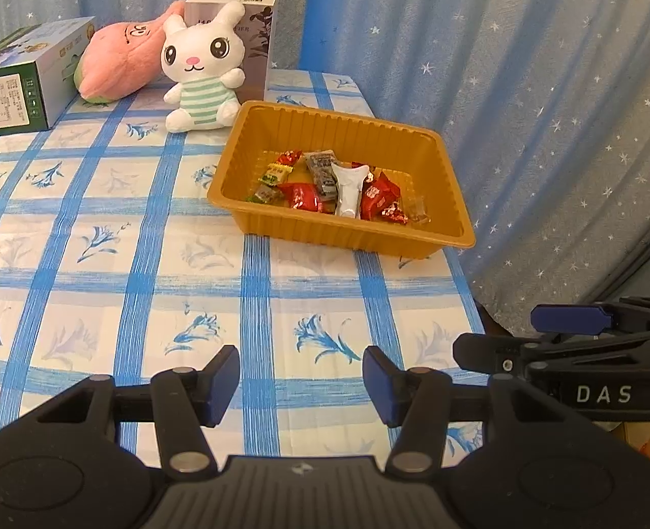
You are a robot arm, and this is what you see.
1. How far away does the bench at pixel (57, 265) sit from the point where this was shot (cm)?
Looks like 33.9 centimetres.
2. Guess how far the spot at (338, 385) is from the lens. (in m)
0.327 metres, roughly.
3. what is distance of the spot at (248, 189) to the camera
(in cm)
45.0 centimetres or so.
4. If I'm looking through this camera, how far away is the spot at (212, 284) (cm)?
Close to 36.8 centimetres.
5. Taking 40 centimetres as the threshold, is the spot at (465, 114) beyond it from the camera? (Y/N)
Y
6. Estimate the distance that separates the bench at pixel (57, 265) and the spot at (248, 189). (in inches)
They're about 9.6 inches apart.
